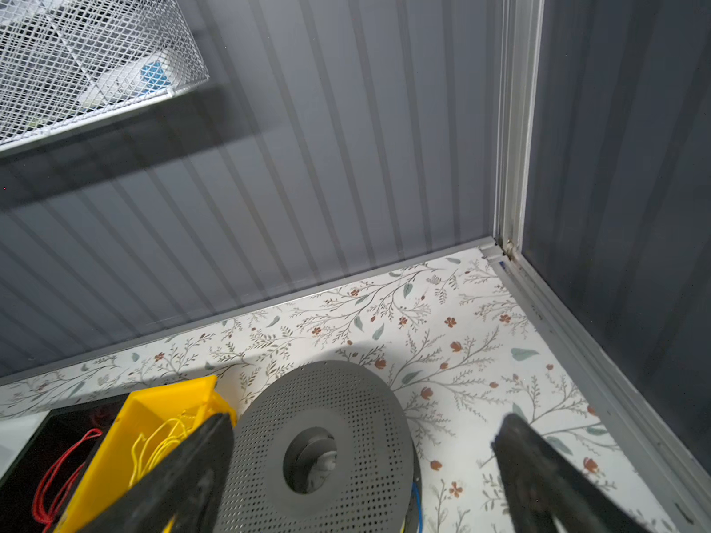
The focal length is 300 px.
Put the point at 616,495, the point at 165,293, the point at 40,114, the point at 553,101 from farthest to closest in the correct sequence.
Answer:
1. the point at 165,293
2. the point at 553,101
3. the point at 40,114
4. the point at 616,495

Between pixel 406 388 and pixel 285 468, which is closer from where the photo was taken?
pixel 285 468

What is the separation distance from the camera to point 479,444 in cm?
32.0

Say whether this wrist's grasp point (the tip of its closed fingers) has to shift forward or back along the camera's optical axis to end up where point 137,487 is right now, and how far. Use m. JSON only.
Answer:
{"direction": "back", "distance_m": 0.026}

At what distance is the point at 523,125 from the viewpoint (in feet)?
1.380

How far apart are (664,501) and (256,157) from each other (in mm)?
574

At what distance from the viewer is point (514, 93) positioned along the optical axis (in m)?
0.404

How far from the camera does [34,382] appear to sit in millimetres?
594

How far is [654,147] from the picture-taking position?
24.9 centimetres

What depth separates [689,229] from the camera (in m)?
0.239

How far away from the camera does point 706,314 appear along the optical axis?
242mm

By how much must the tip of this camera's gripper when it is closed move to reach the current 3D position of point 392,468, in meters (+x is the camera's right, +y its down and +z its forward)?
(0.031, 0.120, 0.174)

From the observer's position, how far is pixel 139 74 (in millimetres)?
287

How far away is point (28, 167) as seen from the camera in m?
0.431

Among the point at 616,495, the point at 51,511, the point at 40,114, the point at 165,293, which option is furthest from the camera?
the point at 165,293

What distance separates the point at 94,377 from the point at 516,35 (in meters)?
0.840

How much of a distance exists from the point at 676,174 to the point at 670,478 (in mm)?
255

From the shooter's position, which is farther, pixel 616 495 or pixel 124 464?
pixel 124 464

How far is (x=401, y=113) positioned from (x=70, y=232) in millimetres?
550

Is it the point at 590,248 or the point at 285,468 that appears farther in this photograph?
the point at 590,248

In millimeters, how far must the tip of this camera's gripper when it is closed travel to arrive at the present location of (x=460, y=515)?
274

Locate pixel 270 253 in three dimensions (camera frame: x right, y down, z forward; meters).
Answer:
(-0.155, -0.022, 0.555)

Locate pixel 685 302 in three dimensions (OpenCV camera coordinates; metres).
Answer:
(0.296, 0.030, 0.259)

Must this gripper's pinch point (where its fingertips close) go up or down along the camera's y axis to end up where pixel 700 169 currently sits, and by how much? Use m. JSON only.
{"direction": "up", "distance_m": 0.118}

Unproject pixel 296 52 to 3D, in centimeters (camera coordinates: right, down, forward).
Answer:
(-7.4, -25.5, 37.7)

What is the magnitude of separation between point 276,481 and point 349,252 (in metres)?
0.358

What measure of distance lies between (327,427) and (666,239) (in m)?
0.363
